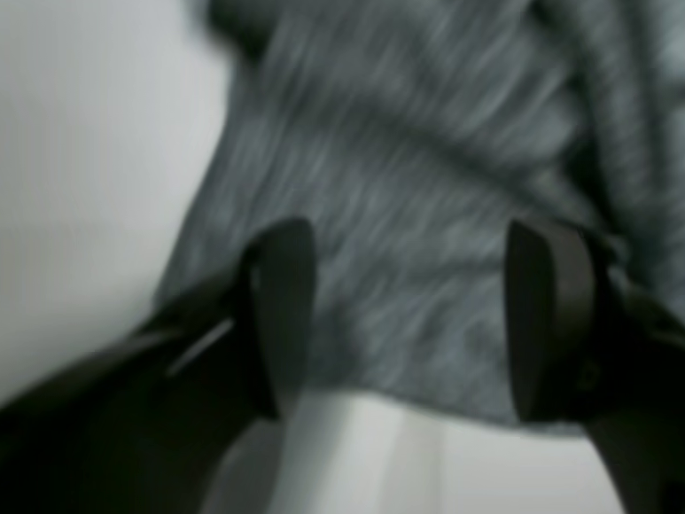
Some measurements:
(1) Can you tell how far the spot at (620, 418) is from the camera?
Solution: 7.4cm or so.
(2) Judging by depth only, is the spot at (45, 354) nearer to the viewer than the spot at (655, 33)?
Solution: Yes
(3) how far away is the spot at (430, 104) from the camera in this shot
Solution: It's 15.9cm away.
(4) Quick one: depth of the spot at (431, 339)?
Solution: About 16.2cm.
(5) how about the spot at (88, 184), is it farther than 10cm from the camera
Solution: Yes
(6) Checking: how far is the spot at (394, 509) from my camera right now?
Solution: The spot at (394, 509) sits about 15.6cm away.
